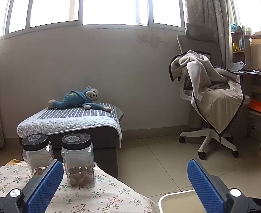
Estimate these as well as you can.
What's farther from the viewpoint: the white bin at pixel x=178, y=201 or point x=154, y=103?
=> point x=154, y=103
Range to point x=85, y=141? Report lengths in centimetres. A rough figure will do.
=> 43
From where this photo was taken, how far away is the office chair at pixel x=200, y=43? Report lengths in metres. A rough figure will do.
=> 1.30
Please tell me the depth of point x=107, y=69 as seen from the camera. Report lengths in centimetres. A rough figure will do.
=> 128
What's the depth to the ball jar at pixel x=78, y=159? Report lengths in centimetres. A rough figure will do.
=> 41
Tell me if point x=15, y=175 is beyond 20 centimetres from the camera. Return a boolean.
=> true
